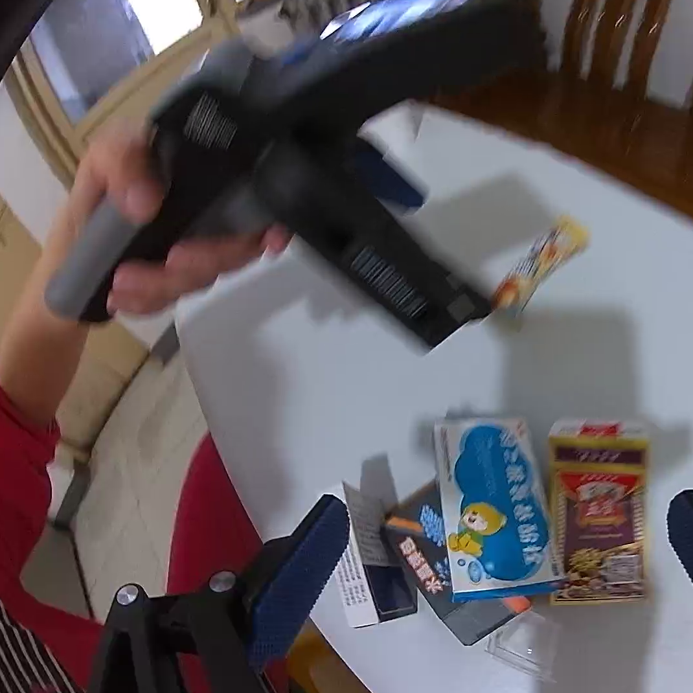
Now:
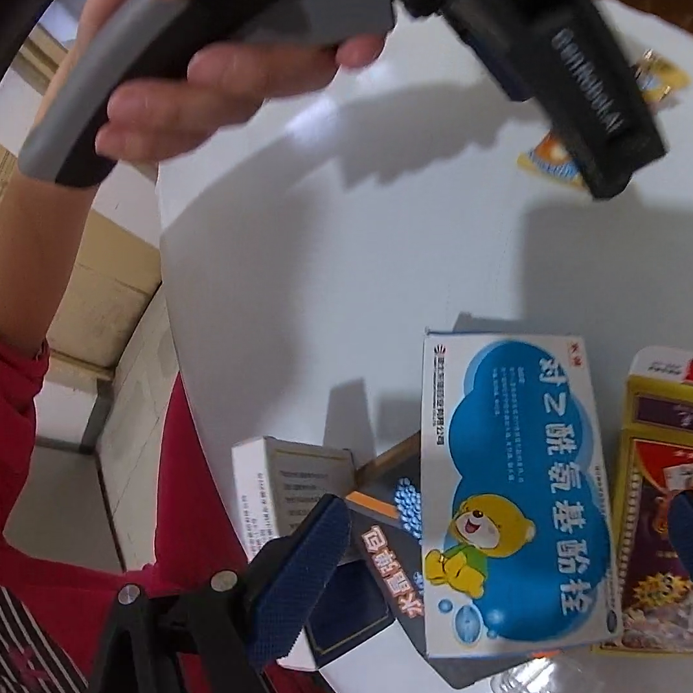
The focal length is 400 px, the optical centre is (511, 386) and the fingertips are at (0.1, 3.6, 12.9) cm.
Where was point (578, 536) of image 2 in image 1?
[530, 522]
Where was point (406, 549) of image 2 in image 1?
[429, 549]
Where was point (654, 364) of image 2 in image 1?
[562, 428]
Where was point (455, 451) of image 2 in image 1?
[459, 482]
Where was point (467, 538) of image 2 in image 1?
[470, 526]
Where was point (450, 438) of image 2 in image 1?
[455, 475]
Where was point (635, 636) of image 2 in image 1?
[575, 589]
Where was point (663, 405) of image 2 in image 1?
[569, 450]
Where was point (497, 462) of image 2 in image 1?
[482, 486]
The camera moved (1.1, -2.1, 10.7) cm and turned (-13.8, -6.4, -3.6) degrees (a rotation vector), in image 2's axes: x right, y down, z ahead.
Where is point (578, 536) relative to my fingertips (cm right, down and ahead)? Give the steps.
Same point in image 1: (530, 522)
Lens distortion: small
Without the rotation = (530, 522) rotated by (13.8, 6.4, 3.6) degrees = (568, 424)
Shift in y = 424 - 536 = -112 px
Pixels from centre = 424 - 386 = 38 px
Depth = (focal length × move down - pixels from centre × move ahead) / shift = (400 × (-2.1) - 38 × 10.7) / (-112) = (-840 - 406.6) / (-112) = -1246.6 / (-112) = 11.1 cm
Right of the camera ≈ 2.0 cm
Down from the camera ≈ 4.5 cm
From the fingertips = (right, down, depth) - fingertips = (2.0, 4.5, 11.1) - (0.1, 3.6, 12.9) = (1.9, 0.9, -1.8) cm
Would the fingertips close on that exact spot? yes
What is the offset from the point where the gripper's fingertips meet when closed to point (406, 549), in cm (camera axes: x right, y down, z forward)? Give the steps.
Same point in image 1: (429, 549)
Lens distortion: large, but it mostly cancels out here
Without the rotation = (429, 549) rotated by (13.8, 6.4, 3.6) degrees = (472, 440)
Shift in y = 440 - 549 = -109 px
Pixels from centre = 440 - 386 = 54 px
Depth = (focal length × move down - pixels from centre × move ahead) / shift = (400 × (-2.1) - 54 × 10.7) / (-109) = (-840 - 577.8) / (-109) = -1417.8 / (-109) = 13.0 cm
Right of the camera ≈ -3.7 cm
Down from the camera ≈ 5.8 cm
From the fingertips = (right, down, depth) - fingertips = (-3.7, 5.8, 13.0) - (0.1, 3.6, 12.9) = (-3.8, 2.2, 0.1) cm
Would the fingertips close on that exact spot? no
